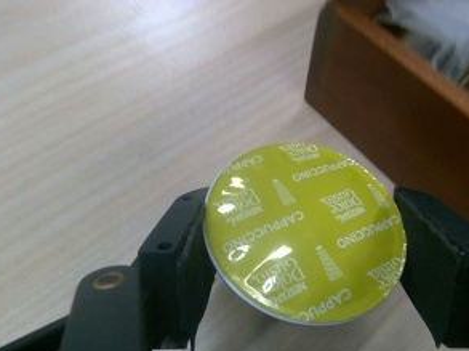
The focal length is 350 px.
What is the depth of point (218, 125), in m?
0.157
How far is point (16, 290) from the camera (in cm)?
12.4
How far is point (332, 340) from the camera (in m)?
0.122
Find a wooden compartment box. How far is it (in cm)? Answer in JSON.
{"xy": [436, 135], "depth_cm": 11.5}
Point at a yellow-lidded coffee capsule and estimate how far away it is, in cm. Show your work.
Position in the image: (304, 233)
Edges: (205, 234), (404, 234)
Size in pixels = 404 - 205 = 199 px
Physical size ≈ 4.7 cm
Distance from the camera = focal length * physical size / size in pixels = 350 * 4.7 / 199 = 8.3 cm
